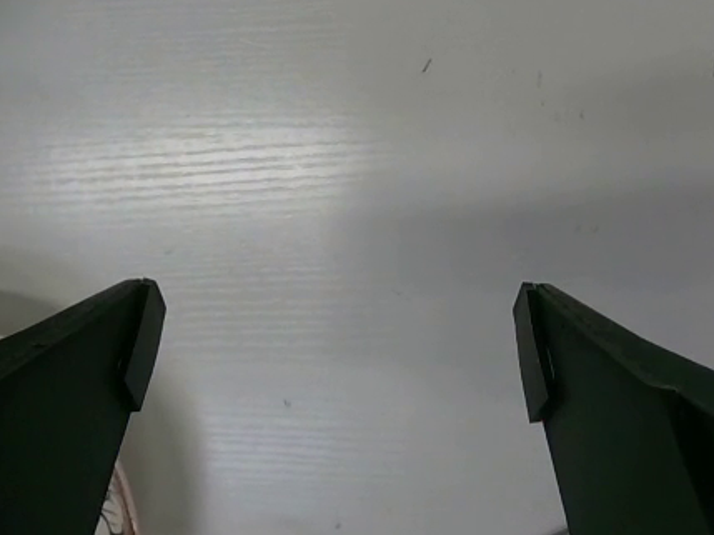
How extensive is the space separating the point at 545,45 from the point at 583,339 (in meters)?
0.183

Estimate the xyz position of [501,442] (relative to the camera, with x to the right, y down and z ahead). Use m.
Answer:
(0.063, 0.076, 0.291)

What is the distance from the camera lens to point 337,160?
0.277 metres

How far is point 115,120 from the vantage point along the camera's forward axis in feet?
0.927

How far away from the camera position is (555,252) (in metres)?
0.273

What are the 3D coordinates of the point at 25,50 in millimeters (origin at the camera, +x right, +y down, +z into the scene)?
(-145, -95, 278)

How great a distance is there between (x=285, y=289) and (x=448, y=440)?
0.098m

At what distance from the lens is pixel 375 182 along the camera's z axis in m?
0.277

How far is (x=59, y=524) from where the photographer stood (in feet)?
0.364

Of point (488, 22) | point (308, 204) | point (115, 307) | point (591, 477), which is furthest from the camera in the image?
point (308, 204)

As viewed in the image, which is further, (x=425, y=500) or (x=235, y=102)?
(x=425, y=500)

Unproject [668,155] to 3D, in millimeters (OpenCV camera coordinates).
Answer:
(127, -45, 261)

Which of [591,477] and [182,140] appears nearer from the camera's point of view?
[591,477]

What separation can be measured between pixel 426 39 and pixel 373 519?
0.698 feet

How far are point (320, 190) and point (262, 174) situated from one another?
0.087 ft

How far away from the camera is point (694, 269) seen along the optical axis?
0.880ft

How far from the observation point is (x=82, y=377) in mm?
118

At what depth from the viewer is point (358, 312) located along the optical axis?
0.288 metres

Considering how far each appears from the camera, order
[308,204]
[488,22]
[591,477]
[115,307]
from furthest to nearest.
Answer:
1. [308,204]
2. [488,22]
3. [115,307]
4. [591,477]

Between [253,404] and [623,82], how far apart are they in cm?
21.1

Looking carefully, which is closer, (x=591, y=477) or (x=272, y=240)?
(x=591, y=477)

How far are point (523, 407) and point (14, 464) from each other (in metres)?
0.229

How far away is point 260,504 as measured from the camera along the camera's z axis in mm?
310
